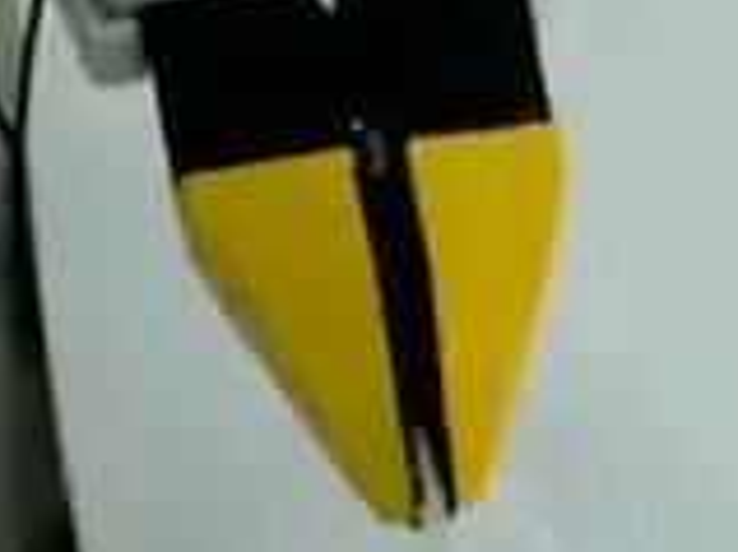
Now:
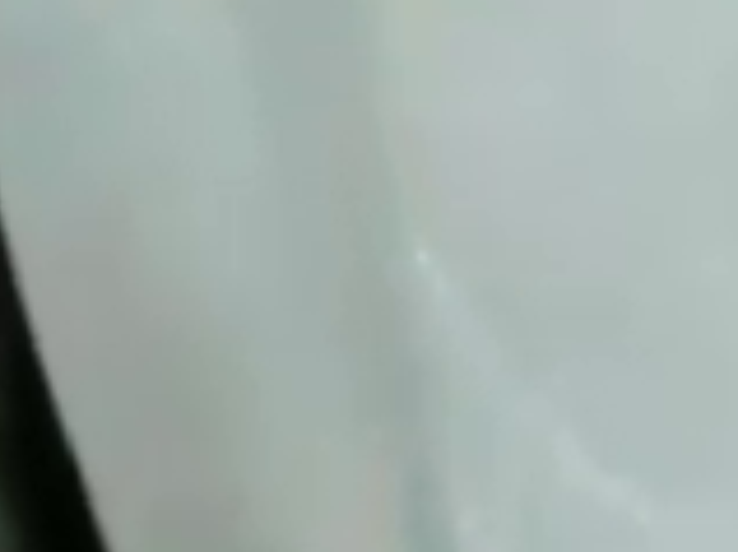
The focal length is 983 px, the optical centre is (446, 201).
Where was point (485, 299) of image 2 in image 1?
[551, 507]
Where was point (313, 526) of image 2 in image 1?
out of view
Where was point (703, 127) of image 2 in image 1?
out of view
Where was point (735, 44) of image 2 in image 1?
out of view
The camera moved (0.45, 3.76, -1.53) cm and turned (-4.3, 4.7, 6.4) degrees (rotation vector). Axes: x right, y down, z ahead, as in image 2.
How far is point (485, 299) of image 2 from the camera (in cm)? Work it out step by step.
In image 1: (551, 507)
Lens distortion: too large to triangulate
Depth by eye ~ 31.0 cm
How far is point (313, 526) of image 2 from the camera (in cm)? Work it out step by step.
In image 1: out of view, so can't triangulate
Depth by eye ~ 24.1 cm
